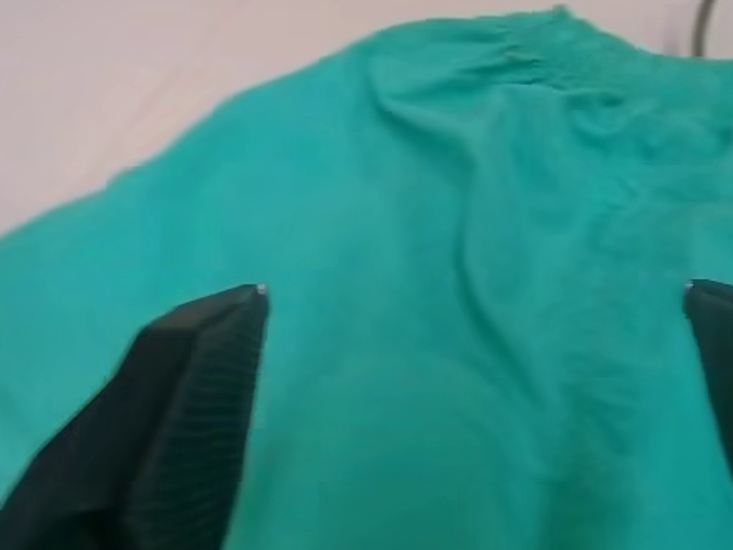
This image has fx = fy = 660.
distance camera the spot at (x=321, y=95)
Round it. Answer in a sentence.

The distance between the lens and the spot at (x=321, y=95) is 0.28 metres.

How far from the spot at (x=321, y=95) is the spot at (x=250, y=306)? Round it. Answer in a sentence.

The estimated distance from the spot at (x=321, y=95) to the spot at (x=250, y=306) is 0.21 metres.

Who's closer to the camera, the cloth at (x=476, y=344) or the spot at (x=226, y=37)? Answer in a sentence.

In the depth comparison of the cloth at (x=476, y=344) and the spot at (x=226, y=37), the closer one is the cloth at (x=476, y=344).

How far away from the viewer does the spot at (x=250, y=306) sit? Round it. Answer in a sentence.

Seen from the camera, the spot at (x=250, y=306) lies at a depth of 0.09 metres.

The spot at (x=597, y=437) — depth? Round it. Answer in a sentence.

The spot at (x=597, y=437) is at a depth of 0.17 metres.

What distance is the spot at (x=339, y=143) from the camera at? Round it. Answer in a sentence.

The estimated depth of the spot at (x=339, y=143) from the camera is 0.26 metres.

How far is the spot at (x=384, y=90) from where the picture was taken? Round it. Answer in a sentence.

The camera sees the spot at (x=384, y=90) at a depth of 0.28 metres.

The spot at (x=398, y=97) — depth? Round it. Answer in a sentence.

Looking through the camera, the spot at (x=398, y=97) is about 0.27 metres away.

